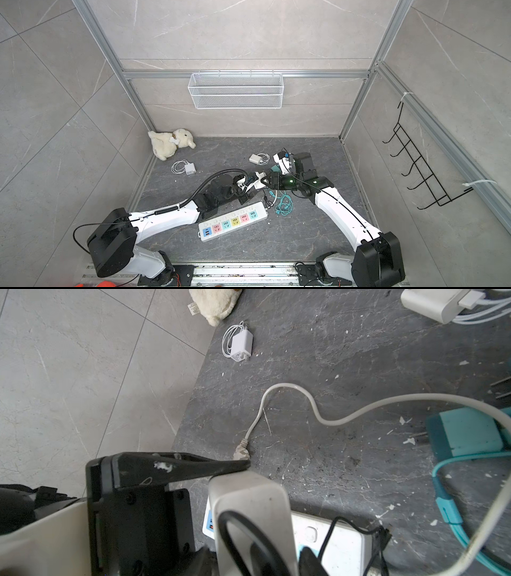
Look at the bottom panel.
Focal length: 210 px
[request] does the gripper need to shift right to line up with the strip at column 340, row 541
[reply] Yes
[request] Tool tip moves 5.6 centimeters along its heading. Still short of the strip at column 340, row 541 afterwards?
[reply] Yes
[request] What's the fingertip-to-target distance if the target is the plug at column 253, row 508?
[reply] 2.7 centimeters, roughly.
